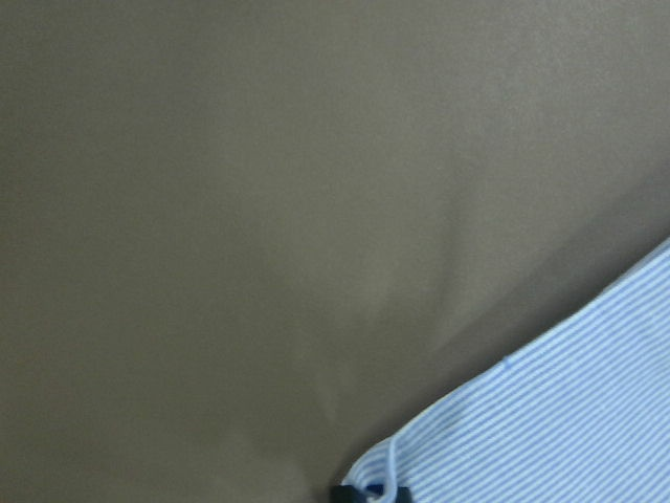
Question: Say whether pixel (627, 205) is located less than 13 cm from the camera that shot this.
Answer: no

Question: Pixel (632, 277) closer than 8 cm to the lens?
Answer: no

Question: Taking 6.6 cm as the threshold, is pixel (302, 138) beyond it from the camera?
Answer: yes

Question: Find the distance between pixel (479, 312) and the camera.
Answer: around 16.4 cm

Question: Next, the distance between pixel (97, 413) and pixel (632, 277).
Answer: around 17.5 cm

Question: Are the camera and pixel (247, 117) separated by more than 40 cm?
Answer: no

